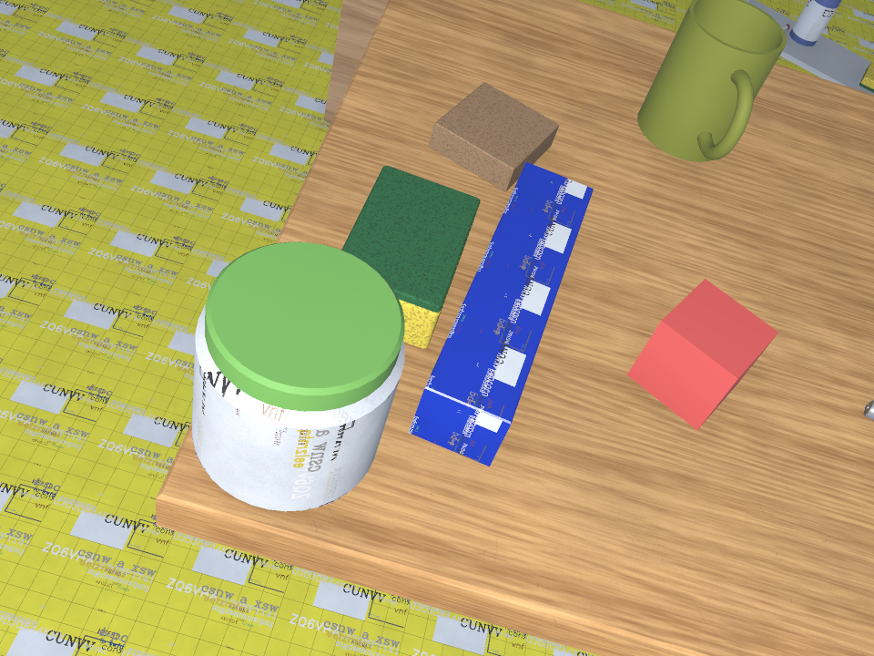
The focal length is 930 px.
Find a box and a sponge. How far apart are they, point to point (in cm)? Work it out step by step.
Box: at (503, 318), depth ≈ 47.6 cm
Sponge: at (413, 243), depth ≈ 50.0 cm
Gap in the image plane ≈ 6.1 cm
Depth gap = 50.0 - 47.6 = 2.4 cm
Distance = sqrt(gap in the image plane^2 + depth gap^2) = sqrt(6.1^2 + 2.4^2) = 6.6 cm
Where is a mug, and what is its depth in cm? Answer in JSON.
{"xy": [710, 79], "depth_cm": 61.9}
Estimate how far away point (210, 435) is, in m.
0.397
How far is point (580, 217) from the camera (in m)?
0.540
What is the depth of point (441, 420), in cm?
45.1
